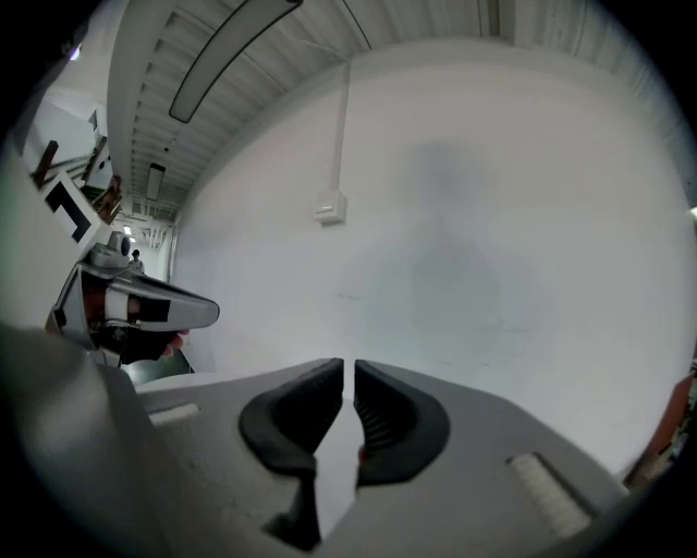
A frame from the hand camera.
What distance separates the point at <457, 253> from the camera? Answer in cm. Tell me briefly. Close to 33.5 cm.
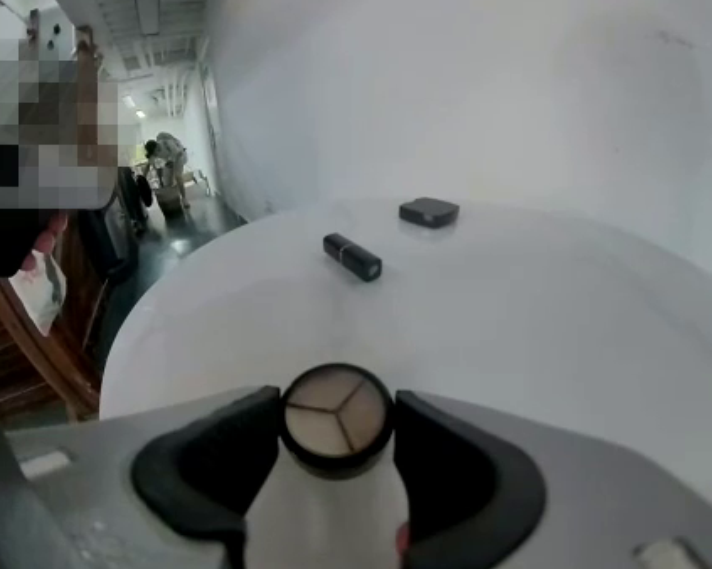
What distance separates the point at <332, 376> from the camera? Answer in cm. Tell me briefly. Close to 10.4 cm.
